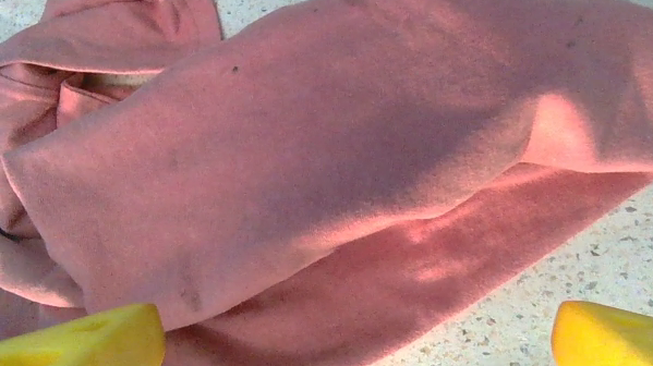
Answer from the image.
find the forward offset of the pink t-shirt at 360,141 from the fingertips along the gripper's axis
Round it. Estimated 8 centimetres.
